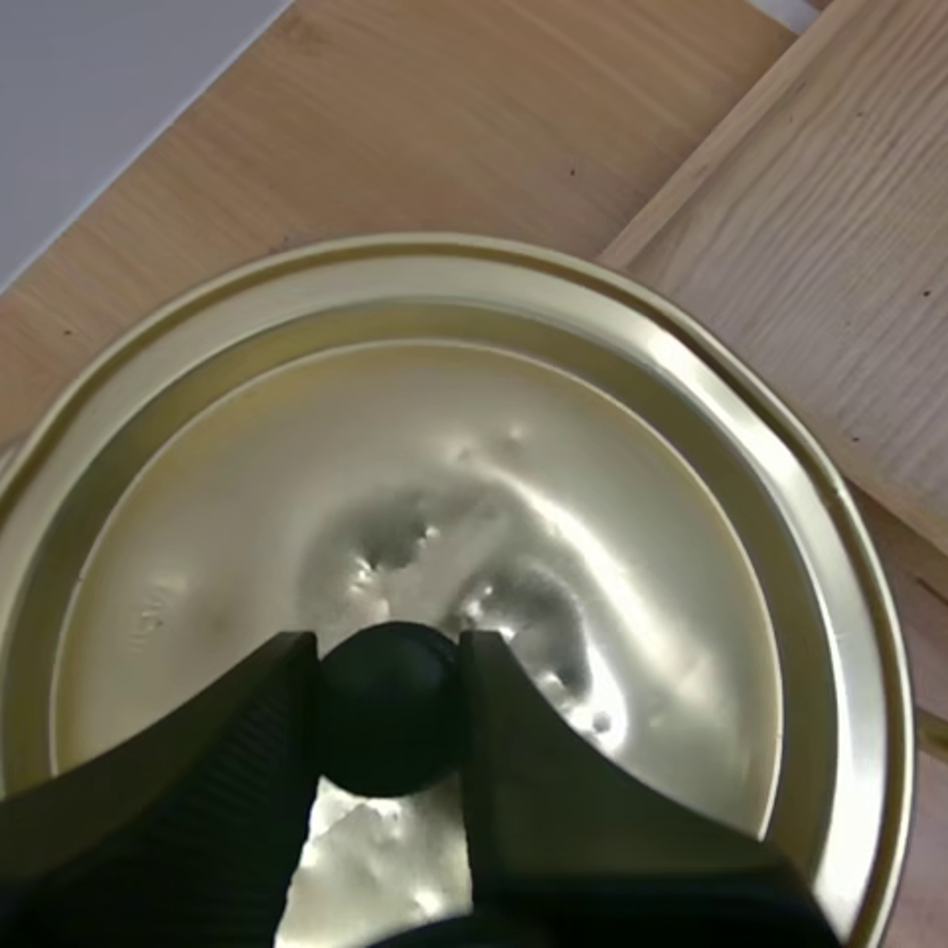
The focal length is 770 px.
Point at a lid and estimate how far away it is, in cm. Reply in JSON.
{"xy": [447, 433], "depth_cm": 14.9}
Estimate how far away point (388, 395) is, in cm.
15.0
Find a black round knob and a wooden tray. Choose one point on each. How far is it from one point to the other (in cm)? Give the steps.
Black round knob: at (390, 692), depth ≈ 11.9 cm
Wooden tray: at (877, 228), depth ≈ 23.3 cm
Offset in the image plane ≈ 17.4 cm
Depth offset = 23.3 - 11.9 = 11.4 cm
Total distance = sqrt(offset in the image plane^2 + depth offset^2) = sqrt(17.4^2 + 11.4^2) = 20.8 cm
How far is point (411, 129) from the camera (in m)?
0.26
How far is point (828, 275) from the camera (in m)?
0.23
